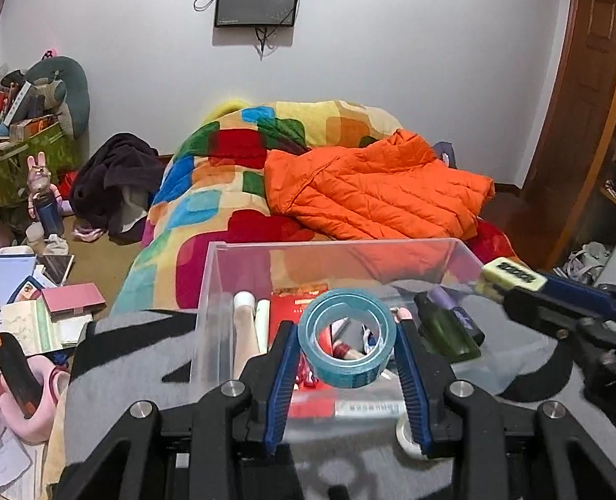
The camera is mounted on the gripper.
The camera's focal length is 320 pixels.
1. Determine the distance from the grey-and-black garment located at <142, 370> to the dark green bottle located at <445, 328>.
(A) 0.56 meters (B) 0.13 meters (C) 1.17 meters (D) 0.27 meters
D
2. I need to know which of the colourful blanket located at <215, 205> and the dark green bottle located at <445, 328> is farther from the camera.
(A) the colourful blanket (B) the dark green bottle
A
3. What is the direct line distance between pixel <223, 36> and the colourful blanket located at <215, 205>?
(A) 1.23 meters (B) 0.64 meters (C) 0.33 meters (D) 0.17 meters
A
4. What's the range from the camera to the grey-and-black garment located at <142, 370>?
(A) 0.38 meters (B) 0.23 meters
B
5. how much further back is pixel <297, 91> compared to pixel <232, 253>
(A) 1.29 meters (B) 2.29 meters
A
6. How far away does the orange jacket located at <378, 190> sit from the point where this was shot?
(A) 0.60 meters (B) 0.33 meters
A
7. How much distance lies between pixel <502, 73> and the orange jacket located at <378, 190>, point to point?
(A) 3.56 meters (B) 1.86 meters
B
